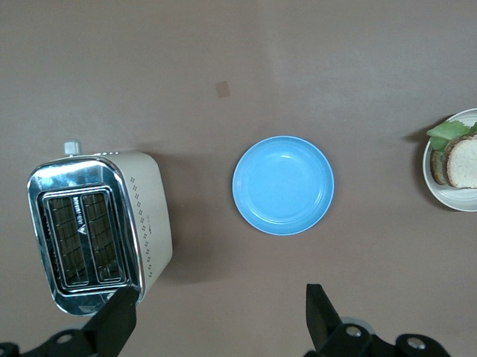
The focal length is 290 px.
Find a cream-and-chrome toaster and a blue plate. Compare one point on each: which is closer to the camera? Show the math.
Cream-and-chrome toaster: at (98, 207), depth ≈ 44.7 cm
Blue plate: at (282, 181), depth ≈ 57.9 cm
Comparison: 44.7 < 57.9
Closer: cream-and-chrome toaster
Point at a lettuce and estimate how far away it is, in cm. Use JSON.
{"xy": [448, 130], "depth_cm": 52.5}
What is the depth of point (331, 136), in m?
0.572
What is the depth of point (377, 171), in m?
0.578
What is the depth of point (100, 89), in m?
0.579
